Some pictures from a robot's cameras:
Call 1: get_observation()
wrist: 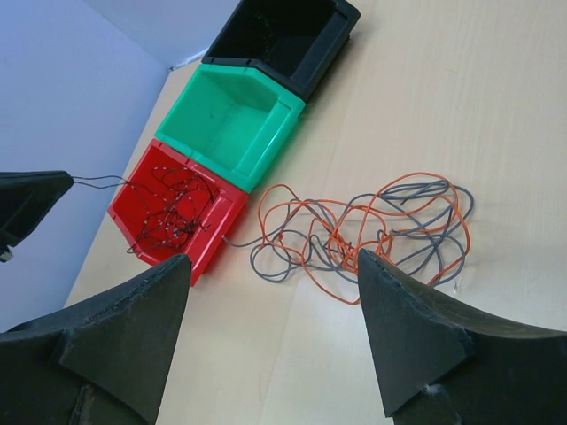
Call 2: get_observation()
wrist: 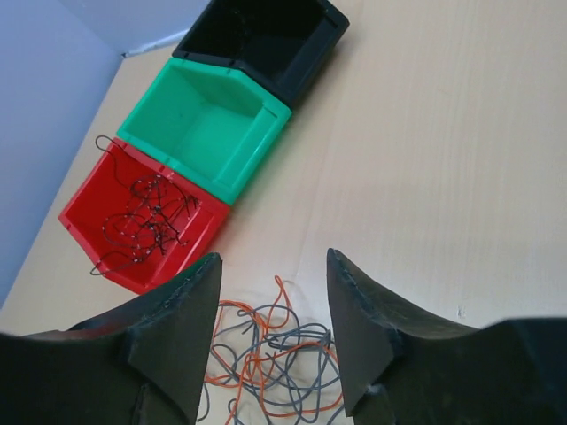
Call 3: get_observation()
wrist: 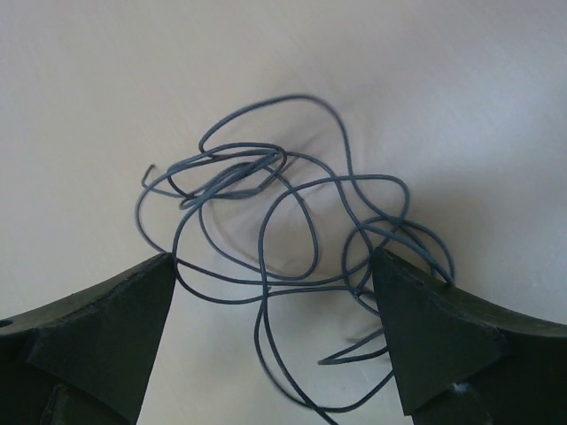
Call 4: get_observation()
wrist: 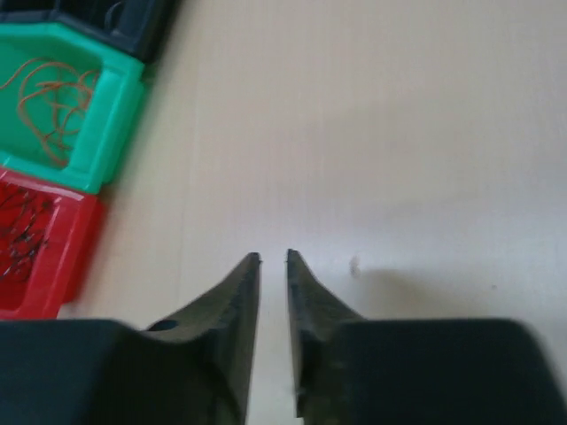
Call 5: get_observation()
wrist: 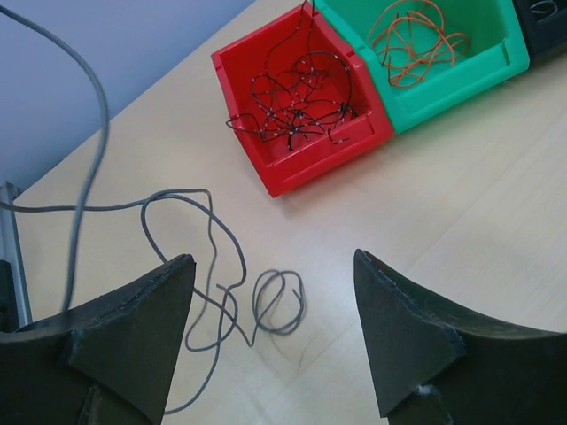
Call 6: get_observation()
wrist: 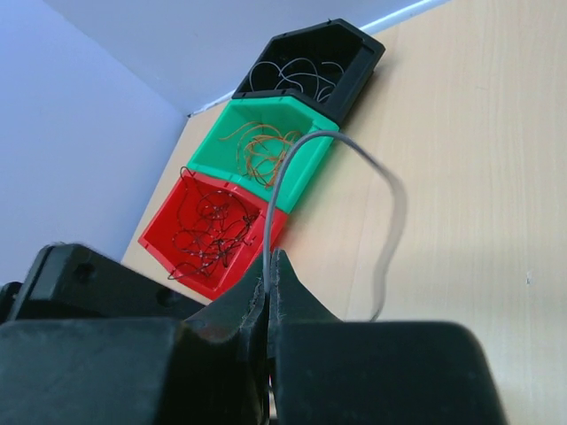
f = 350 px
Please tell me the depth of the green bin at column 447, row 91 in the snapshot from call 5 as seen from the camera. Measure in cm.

approximately 28.7 centimeters

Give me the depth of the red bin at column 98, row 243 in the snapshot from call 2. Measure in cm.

approximately 38.2 centimeters

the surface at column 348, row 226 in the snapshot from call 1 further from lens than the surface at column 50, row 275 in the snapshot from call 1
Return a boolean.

false

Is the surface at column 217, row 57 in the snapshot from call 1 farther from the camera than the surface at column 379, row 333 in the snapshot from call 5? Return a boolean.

true

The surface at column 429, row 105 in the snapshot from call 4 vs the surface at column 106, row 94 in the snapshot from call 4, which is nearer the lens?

the surface at column 429, row 105 in the snapshot from call 4

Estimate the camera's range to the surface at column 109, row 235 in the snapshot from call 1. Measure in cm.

approximately 63.3 centimeters

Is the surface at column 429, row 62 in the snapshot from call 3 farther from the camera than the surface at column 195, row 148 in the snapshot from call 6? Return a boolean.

false

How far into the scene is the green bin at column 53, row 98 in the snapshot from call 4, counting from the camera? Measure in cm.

approximately 38.4 centimeters

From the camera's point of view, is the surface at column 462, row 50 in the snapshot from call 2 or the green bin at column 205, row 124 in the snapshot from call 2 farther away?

the green bin at column 205, row 124 in the snapshot from call 2

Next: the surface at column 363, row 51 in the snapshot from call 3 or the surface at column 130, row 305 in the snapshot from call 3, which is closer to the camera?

the surface at column 130, row 305 in the snapshot from call 3

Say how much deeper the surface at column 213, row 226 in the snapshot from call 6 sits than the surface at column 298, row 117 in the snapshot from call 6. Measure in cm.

approximately 7.8 centimeters

